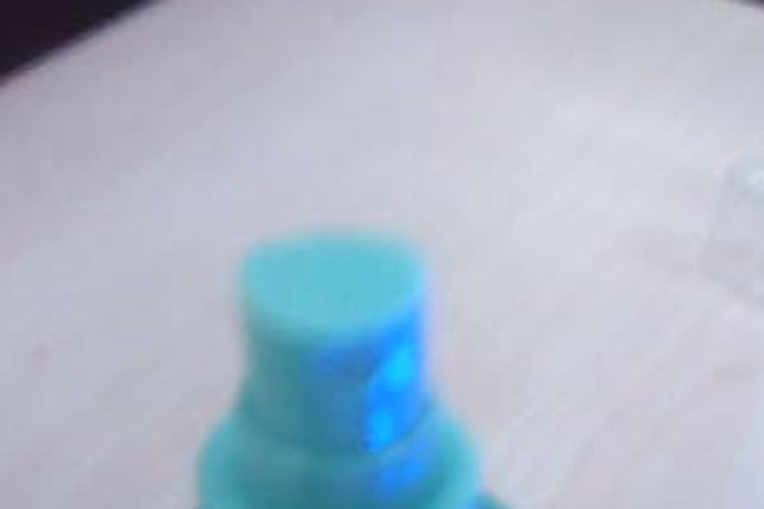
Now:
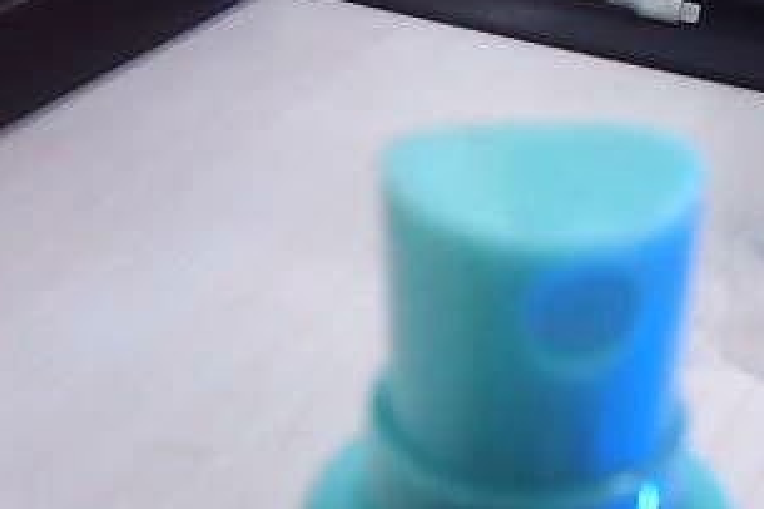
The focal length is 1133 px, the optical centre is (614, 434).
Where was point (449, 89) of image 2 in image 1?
out of view
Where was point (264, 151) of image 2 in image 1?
[341, 50]
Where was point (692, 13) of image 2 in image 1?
out of view
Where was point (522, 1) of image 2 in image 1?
out of view
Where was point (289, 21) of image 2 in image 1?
out of view
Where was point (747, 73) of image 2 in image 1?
out of view
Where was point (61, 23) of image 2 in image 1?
out of view
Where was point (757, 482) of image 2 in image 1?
[707, 382]
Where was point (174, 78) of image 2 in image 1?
out of view
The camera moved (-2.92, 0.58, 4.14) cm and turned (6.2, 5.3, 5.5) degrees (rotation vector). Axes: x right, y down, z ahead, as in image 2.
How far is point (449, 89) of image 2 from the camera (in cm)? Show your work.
In image 1: out of view, so can't triangulate
Depth by eye ≈ 33.3 cm
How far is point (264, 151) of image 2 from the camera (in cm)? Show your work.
In image 1: (341, 50)
Lens distortion: small
Without the rotation = (341, 50) rotated by (-6.2, -5.3, -5.5) degrees = (207, 206)
Shift in x = 207 − 264 = -57 px
Pixels from centre = 207 − 614 = -407 px
Depth = (focal length × move right − pixels from centre × move ahead) ÷ shift = (1133 × (-2.92) − (-407) × 4.14) ÷ (-57) = (-3308.36 − (-1684.98)) ÷ (-57) = -1623.38 ÷ (-57) = 28.5 cm
